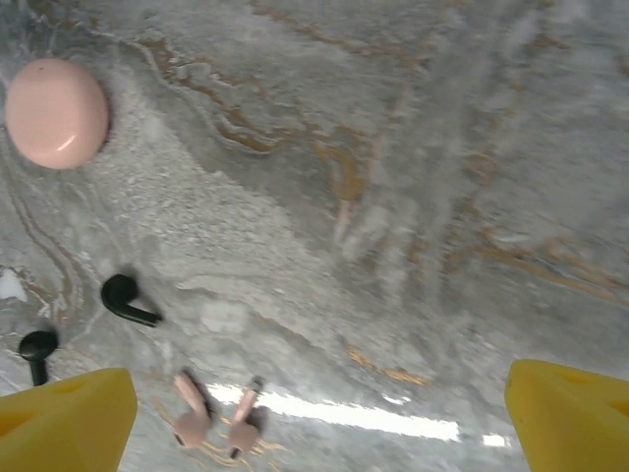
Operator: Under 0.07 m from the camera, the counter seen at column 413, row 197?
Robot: no
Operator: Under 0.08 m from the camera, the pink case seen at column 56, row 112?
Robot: no
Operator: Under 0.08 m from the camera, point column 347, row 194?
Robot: no
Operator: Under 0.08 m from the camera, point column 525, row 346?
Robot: no
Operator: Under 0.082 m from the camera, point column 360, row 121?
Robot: no
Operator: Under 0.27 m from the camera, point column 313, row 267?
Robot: yes
